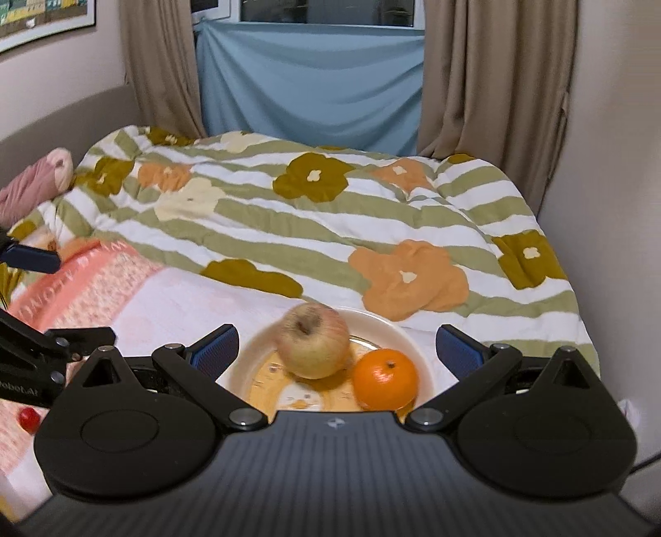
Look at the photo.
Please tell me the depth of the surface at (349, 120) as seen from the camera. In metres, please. Depth: 1.374 m.
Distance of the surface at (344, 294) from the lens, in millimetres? That's 641 mm.
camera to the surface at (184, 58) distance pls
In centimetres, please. The camera is 116.6 cm from the surface at (184, 58).
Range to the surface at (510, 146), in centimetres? Depth: 108.9 cm.
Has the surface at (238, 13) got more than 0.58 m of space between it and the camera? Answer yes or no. yes
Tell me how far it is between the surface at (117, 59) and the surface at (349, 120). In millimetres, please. Somewhere around 1366 mm.
